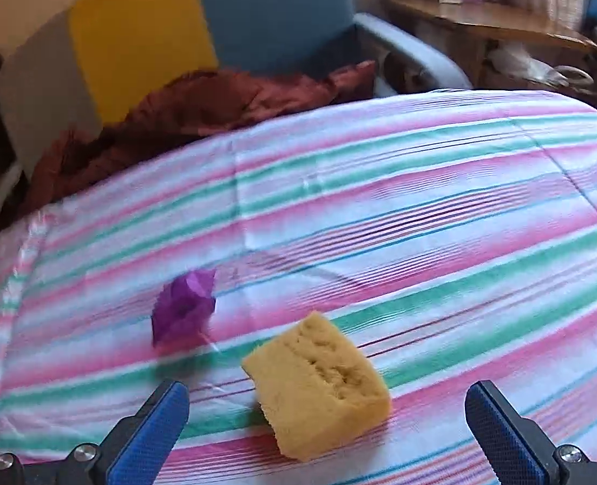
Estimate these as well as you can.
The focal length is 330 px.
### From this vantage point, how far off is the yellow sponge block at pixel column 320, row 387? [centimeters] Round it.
15 centimeters

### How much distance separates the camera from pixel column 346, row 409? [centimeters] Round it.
14 centimeters

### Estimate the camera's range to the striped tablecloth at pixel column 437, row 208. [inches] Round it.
10 inches

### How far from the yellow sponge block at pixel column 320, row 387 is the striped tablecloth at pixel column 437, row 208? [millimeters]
178 millimeters

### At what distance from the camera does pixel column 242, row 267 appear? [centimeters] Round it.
26 centimeters

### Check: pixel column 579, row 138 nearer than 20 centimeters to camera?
No

